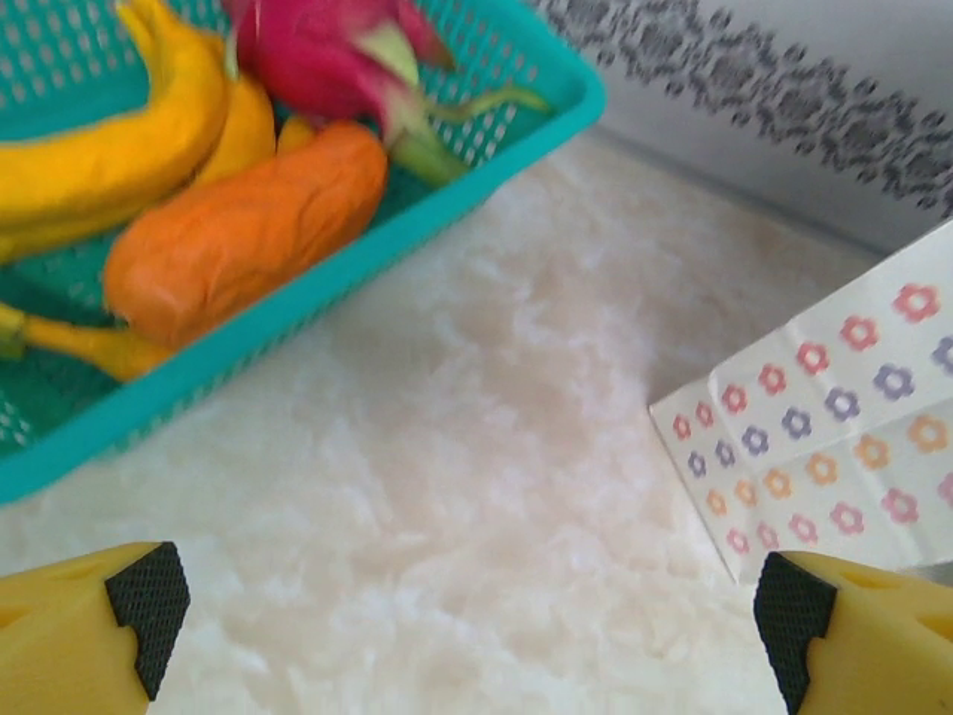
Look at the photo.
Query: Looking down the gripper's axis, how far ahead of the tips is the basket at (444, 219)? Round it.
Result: About 18 cm along the axis.
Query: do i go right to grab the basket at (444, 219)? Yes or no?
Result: no
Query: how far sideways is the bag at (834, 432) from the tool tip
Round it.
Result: I'd say 16 cm to the right.
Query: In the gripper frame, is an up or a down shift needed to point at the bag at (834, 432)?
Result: It's down in the gripper's frame.
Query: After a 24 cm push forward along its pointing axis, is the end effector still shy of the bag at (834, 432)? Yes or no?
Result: no
